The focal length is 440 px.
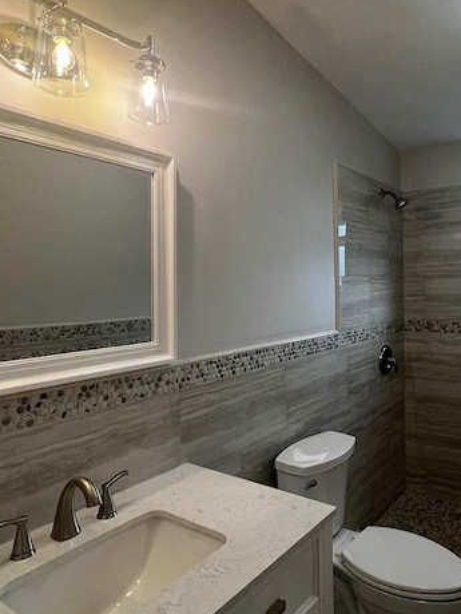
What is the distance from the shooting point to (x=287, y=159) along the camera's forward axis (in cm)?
180

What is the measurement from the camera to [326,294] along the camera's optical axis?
2.04m

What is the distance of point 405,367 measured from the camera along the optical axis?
9.41 feet

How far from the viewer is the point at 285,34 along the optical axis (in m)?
1.76

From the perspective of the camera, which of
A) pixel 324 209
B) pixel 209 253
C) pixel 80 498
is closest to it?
pixel 80 498

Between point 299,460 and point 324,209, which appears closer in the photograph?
point 299,460

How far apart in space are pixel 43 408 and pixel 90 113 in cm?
74

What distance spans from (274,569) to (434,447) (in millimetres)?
2291

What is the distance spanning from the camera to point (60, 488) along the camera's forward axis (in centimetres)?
114

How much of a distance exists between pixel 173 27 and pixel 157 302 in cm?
86

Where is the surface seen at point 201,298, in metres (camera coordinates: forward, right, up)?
(1.45, -0.08, 0.03)

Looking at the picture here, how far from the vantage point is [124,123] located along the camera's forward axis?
48.2 inches

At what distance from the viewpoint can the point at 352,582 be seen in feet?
5.11

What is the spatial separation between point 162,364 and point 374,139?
78.5 inches

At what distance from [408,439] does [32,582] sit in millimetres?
2545

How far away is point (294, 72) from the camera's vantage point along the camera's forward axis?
184 centimetres

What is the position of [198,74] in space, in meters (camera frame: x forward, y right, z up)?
(1.42, -0.09, 0.77)

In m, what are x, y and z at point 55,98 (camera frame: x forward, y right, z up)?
(1.09, -0.41, 0.51)

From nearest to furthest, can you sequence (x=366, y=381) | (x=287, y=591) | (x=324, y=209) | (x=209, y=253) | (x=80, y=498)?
(x=287, y=591)
(x=80, y=498)
(x=209, y=253)
(x=324, y=209)
(x=366, y=381)

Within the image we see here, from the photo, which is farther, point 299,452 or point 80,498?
point 299,452

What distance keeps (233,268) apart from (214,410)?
490mm

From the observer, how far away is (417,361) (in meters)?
2.85

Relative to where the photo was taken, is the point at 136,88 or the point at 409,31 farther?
the point at 409,31
